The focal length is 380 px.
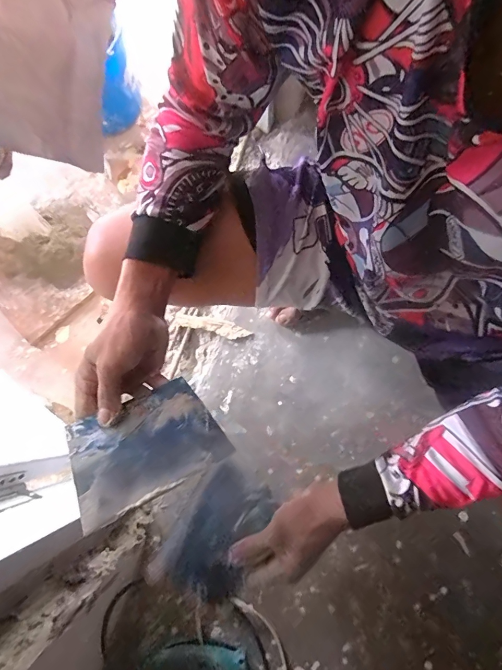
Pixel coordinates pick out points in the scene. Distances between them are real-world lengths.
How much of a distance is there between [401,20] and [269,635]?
2.642ft

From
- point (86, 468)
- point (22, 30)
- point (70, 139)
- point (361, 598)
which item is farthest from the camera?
point (361, 598)

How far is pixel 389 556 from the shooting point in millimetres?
667

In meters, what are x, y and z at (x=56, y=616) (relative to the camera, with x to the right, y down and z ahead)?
(-0.201, 0.291, 0.393)

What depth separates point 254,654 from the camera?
0.632 meters

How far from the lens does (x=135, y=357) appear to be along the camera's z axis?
0.371m

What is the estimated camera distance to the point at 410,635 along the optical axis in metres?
0.630

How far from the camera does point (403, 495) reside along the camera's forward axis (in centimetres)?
37.0

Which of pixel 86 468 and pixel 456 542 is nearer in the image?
pixel 86 468

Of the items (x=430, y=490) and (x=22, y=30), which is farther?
(x=430, y=490)

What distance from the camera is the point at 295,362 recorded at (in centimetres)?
73.3

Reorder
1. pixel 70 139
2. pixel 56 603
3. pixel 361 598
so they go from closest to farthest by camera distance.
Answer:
pixel 70 139 → pixel 56 603 → pixel 361 598

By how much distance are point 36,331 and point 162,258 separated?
0.800 meters

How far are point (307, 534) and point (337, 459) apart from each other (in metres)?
0.316

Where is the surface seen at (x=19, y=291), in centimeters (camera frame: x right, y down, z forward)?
(-63.8, -12.0, 104.5)

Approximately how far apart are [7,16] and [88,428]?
0.310m

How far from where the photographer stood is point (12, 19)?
0.726 ft

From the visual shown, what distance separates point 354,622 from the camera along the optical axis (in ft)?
2.091

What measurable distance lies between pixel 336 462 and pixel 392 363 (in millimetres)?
208

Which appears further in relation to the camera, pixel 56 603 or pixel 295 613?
pixel 295 613

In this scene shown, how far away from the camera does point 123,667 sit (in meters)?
0.625

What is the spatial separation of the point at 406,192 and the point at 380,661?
2.397 ft

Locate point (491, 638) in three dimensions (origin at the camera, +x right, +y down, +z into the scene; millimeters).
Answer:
(387, 488, 612)
